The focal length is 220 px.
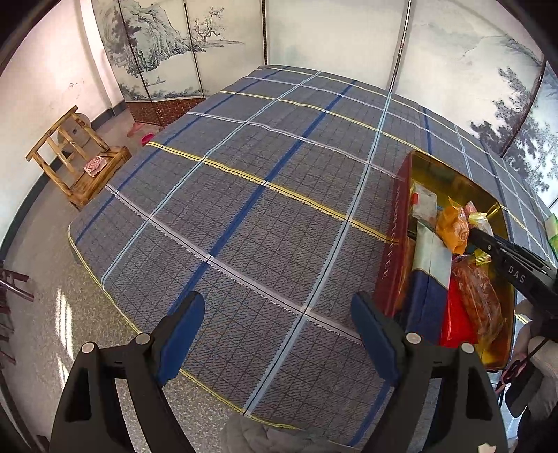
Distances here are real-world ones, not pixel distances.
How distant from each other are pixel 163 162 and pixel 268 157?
0.527 ft

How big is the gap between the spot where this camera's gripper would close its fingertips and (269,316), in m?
0.06

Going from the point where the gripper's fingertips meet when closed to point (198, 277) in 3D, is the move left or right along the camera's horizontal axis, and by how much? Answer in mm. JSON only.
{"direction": "left", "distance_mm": 75}

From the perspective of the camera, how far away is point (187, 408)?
0.13m

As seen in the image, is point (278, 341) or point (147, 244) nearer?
point (278, 341)

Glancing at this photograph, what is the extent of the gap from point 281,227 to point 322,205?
5.4cm

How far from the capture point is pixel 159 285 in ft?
0.62

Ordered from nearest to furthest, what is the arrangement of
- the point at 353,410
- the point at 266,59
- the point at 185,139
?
1. the point at 353,410
2. the point at 185,139
3. the point at 266,59

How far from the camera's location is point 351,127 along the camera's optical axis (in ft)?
1.04

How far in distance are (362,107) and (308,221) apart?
0.32 meters

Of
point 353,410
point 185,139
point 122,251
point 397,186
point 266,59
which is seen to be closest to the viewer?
point 353,410

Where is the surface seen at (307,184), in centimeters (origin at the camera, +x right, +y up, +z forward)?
(3.6, 6.2, 25.0)

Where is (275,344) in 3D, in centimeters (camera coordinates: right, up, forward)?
(-0.2, -9.1, 16.5)

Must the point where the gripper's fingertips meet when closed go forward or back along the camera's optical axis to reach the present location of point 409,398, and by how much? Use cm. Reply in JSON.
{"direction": "back", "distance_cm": 9.0}

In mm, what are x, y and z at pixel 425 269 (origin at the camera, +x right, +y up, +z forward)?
(129, -28, 153)

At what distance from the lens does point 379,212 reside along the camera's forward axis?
0.753 ft

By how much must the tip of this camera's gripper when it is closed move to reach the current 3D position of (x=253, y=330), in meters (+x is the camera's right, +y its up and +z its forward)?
(-0.020, -0.045, 0.040)

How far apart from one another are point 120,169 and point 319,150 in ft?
1.07

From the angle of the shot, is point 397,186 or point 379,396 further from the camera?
point 397,186

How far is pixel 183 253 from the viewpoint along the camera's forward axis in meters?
0.21

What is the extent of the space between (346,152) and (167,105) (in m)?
1.46

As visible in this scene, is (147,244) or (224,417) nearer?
(224,417)

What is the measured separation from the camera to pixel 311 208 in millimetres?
231

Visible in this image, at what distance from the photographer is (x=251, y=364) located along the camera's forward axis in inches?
6.14

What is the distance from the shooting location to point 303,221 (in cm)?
22.3

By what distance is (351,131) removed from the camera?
31.0 cm

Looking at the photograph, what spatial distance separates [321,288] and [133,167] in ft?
1.09
